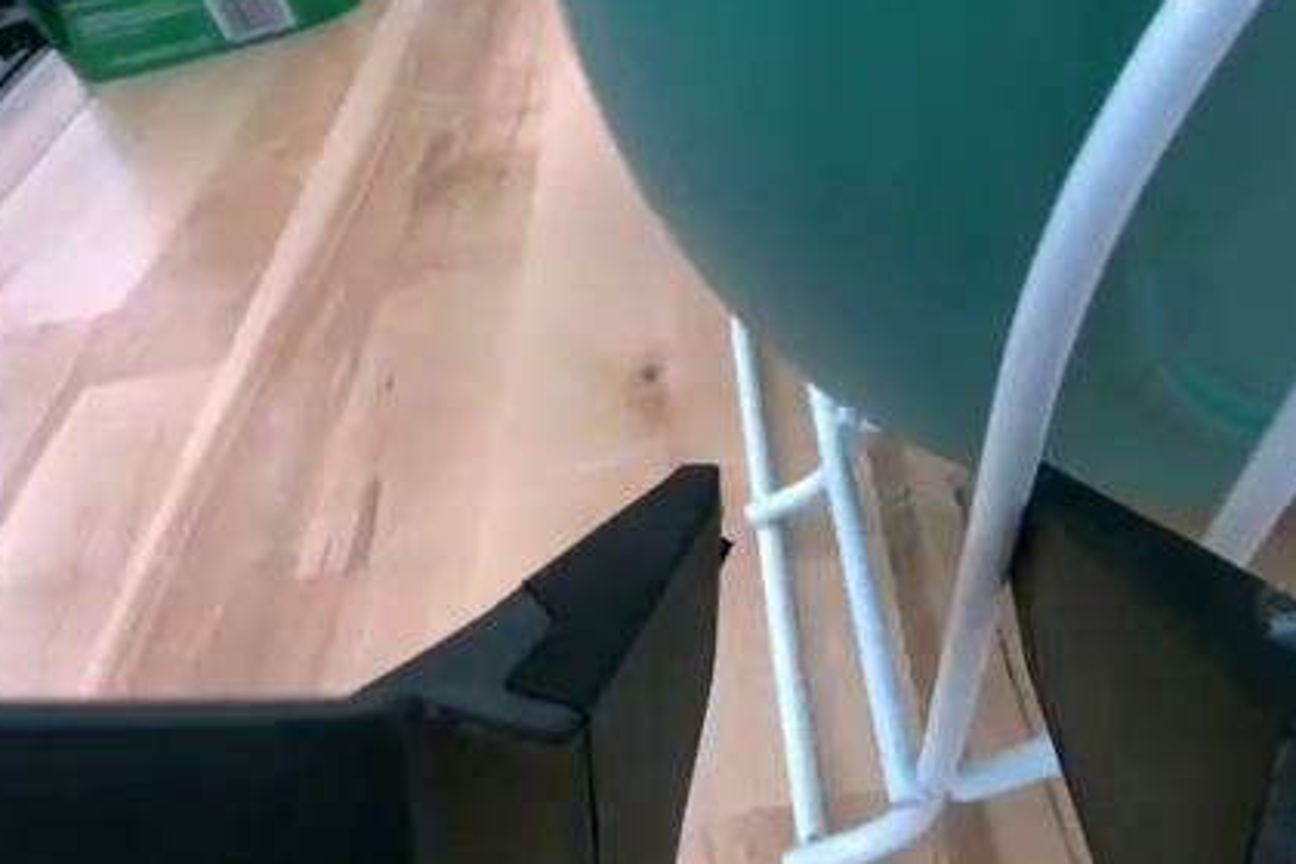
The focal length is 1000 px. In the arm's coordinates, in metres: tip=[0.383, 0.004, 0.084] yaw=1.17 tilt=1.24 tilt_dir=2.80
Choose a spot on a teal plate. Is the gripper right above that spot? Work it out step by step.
Teal plate: at (1019, 44)
Going straight down, the gripper lands at: (935, 817)
Gap right in the image: about 0.019 m
Gap up in the image: about 0.006 m
Image right, in the arm's axes = (cos(yaw), sin(yaw)) = (cos(1.17), sin(1.17)) = (0.390, 0.921)
Image up, in the arm's axes = (-sin(yaw), cos(yaw)) = (-0.921, 0.390)
Move = gap right * image right + gap up * image up = 0.019 * (0.390, 0.921) + 0.006 * (-0.921, 0.390) = (0.002, 0.020) m
New position = tip + move = (0.383, 0.004) + (0.002, 0.020) = (0.385, 0.024) m
Length of the move = sqrt(0.002^2 + 0.020^2) = 0.02010 m
Lined up (within 0.02 m)? 0.02010 >= 0.02, so no
